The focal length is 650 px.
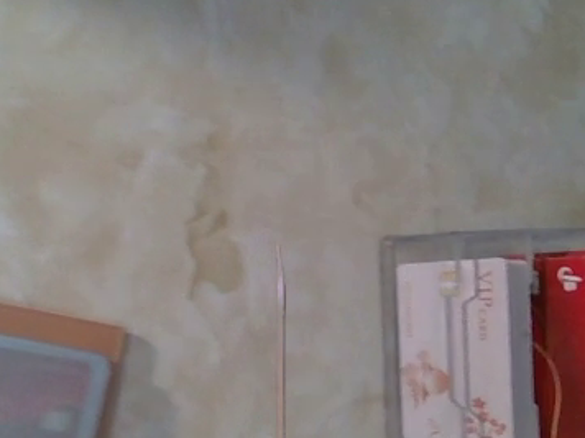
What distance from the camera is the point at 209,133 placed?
0.31 metres

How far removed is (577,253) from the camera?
0.967 ft

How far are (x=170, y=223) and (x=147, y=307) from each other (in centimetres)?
4.0

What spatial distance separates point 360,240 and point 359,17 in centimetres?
11.3

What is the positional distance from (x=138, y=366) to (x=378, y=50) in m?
0.20

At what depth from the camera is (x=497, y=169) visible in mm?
351

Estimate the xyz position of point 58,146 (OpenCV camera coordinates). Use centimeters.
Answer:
(-10.5, -3.2, 29.2)

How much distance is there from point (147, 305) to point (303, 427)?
0.312 ft

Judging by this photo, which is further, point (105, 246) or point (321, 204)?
point (321, 204)

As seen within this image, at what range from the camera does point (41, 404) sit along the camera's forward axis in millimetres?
267

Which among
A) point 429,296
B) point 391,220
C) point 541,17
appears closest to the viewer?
point 429,296

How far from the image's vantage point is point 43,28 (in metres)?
0.30

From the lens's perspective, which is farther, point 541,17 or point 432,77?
point 541,17

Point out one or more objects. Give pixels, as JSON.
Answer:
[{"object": "clear box", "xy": [393, 363]}]

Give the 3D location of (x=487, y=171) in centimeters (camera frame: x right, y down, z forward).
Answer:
(10.3, -2.5, 34.9)

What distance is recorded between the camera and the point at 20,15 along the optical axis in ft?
0.97

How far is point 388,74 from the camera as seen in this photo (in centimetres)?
34.0

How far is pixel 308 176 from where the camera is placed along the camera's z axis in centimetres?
32.2
